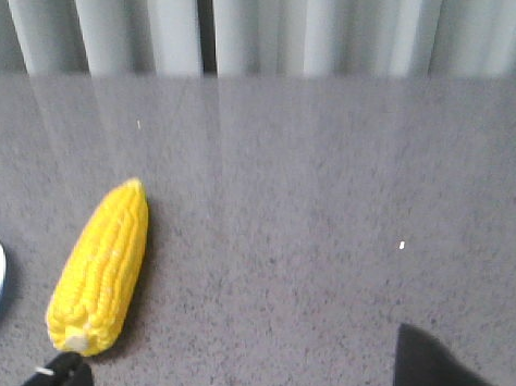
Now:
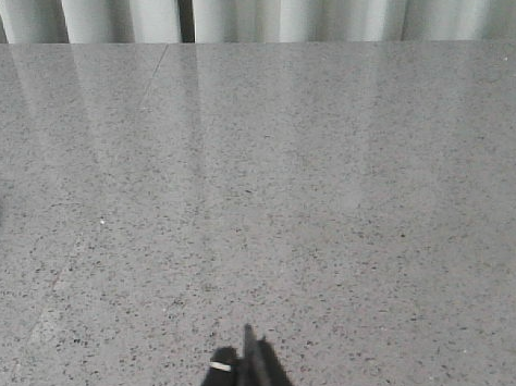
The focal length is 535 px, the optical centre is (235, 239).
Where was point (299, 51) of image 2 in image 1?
[324, 87]
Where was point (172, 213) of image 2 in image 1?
[195, 287]
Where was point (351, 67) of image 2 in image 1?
[377, 108]
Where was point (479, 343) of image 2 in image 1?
out of view
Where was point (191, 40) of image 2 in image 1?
[212, 69]
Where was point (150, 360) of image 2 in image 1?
out of view
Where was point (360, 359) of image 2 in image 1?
out of view
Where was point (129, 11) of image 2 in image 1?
[149, 39]
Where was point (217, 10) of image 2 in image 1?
[239, 41]
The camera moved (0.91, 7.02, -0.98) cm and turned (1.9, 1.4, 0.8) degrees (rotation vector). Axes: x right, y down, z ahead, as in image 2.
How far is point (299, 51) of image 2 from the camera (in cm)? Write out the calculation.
Match in image 1: (324, 87)
Lens distortion: small
Without the rotation = (324, 87) rotated by (-1.9, -1.4, -0.8) degrees = (308, 105)
Parallax in y = 105 - 51 = 54 px
Pixels from centre = 105 - 239 = -134 px
Depth = (focal length · move down - pixels from centre · move ahead) / parallax = (535 · 7.02 - (-134) · (-0.98)) / 54 = (3755.7 - 131.32) / 54 = 3624.38 / 54 = 67.1 cm
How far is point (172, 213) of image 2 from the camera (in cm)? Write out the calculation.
Match in image 1: (195, 287)
Lens distortion: small
Without the rotation = (195, 287) rotated by (-1.9, -1.4, -0.8) degrees = (182, 306)
Parallax in y = 306 - 213 = 93 px
Pixels from centre = 306 - 239 = 67 px
Depth = (focal length · move down - pixels from centre · move ahead) / parallax = (535 · 7.02 - 67 · (-0.98)) / 93 = (3755.7 - (-65.66)) / 93 = 3821.36 / 93 = 41.1 cm
